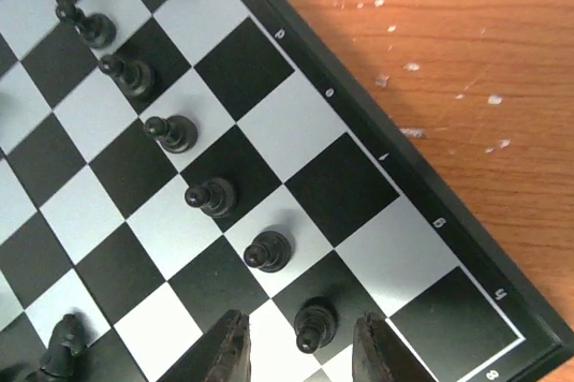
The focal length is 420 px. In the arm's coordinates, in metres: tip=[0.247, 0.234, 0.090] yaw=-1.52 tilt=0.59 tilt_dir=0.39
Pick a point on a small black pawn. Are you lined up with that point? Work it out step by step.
Small black pawn: at (268, 253)
Where the gripper would land: (344, 285)
Offset right in the picture ≈ -0.023 m
Offset up in the picture ≈ 0.013 m
Picture right, in the arm's axes = (cos(yaw), sin(yaw)) = (cos(-1.52), sin(-1.52)) = (0.051, -0.999)
Picture up, in the arm's axes = (-sin(yaw), cos(yaw)) = (0.999, 0.051)
Move = offset right × picture right + offset up × picture up = -0.023 × (0.051, -0.999) + 0.013 × (0.999, 0.051) = (0.012, 0.024) m
Goal = tip + move = (0.247, 0.234) + (0.012, 0.024) = (0.259, 0.258) m
Length of the move = √(0.012² + 0.024²) = 0.027 m
Lined up (within 0.02 m)? 0.027 ≥ 0.02, so no
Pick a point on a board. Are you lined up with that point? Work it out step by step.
Board: at (77, 223)
Where the gripper would land: (344, 285)
Offset right in the picture ≈ -0.116 m
Offset up in the picture ≈ 0.024 m
Picture right, in the arm's axes = (cos(yaw), sin(yaw)) = (cos(-1.52), sin(-1.52)) = (0.051, -0.999)
Picture up, in the arm's axes = (-sin(yaw), cos(yaw)) = (0.999, 0.051)
Move = offset right × picture right + offset up × picture up = -0.116 × (0.051, -0.999) + 0.024 × (0.999, 0.051) = (0.018, 0.117) m
Goal = tip + move = (0.247, 0.234) + (0.018, 0.117) = (0.265, 0.351) m
Length of the move = √(0.018² + 0.117²) = 0.118 m
Lined up (within 0.02 m)? 0.118 ≥ 0.02, so no
